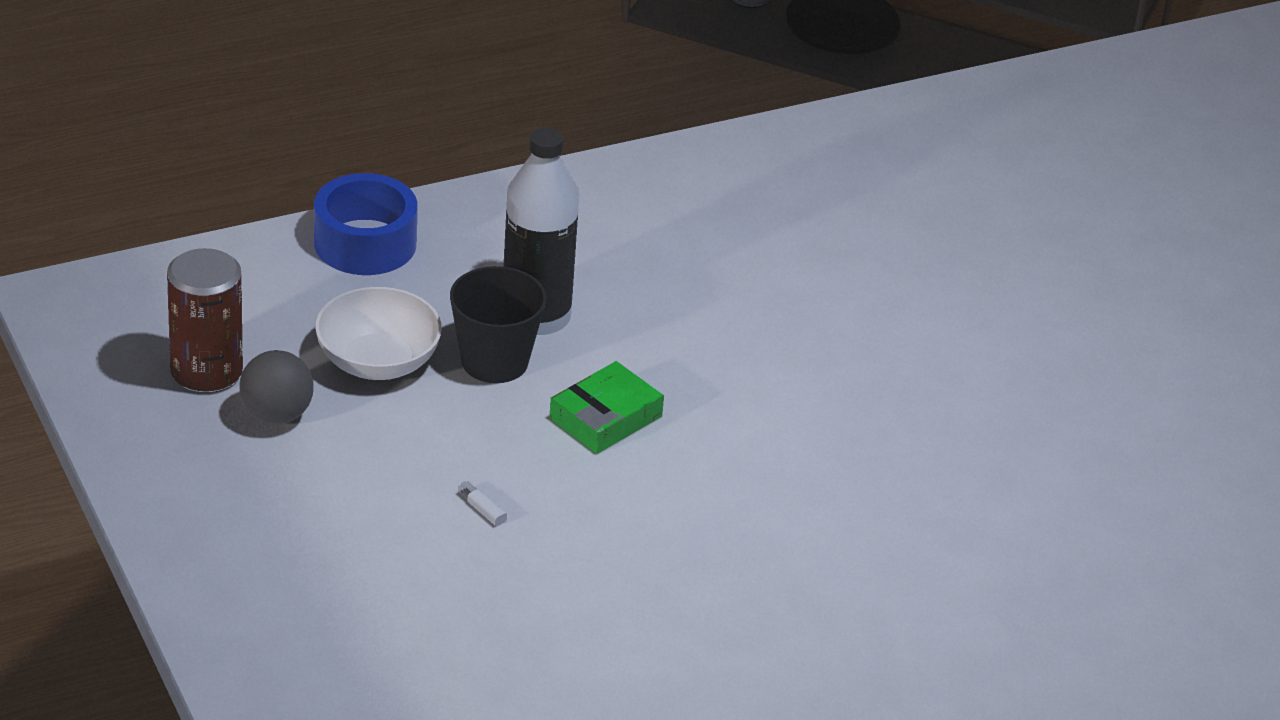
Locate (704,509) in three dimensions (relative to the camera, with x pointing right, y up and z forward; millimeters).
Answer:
(57, -133, 2880)

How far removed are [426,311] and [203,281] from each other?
232mm

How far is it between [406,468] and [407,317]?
7.57 inches

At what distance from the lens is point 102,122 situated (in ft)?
14.859

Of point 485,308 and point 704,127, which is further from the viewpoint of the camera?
point 704,127

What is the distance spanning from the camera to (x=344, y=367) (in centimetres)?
295.4

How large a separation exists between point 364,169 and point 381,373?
156.8 centimetres

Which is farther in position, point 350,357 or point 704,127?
point 704,127

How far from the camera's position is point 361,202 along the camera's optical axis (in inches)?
124.26

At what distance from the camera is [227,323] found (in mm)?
2910

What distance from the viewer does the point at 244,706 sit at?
2.658m

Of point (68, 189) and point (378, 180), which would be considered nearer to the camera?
point (378, 180)

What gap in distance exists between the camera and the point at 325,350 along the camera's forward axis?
296.0 cm

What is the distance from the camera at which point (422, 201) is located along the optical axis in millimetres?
3199

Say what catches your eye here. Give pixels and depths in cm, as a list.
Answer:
- cup (496,321): 302.7 cm
- box (606,407): 293.6 cm

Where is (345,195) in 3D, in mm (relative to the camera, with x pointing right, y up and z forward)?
(-286, 160, 3143)

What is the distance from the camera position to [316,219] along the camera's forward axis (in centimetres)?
309.9

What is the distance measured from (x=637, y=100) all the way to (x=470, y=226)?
1.511 m
